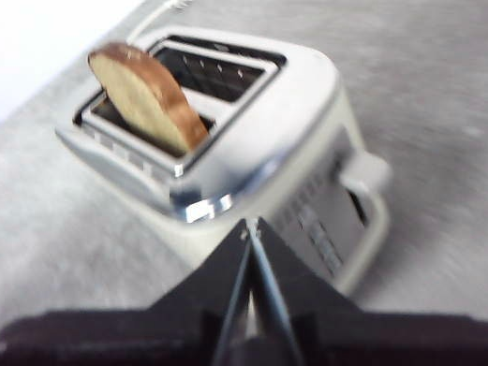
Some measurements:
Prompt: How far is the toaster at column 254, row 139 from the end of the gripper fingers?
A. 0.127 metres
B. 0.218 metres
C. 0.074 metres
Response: A. 0.127 metres

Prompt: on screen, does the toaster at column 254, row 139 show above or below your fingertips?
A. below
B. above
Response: B. above

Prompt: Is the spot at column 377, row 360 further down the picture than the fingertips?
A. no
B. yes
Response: B. yes

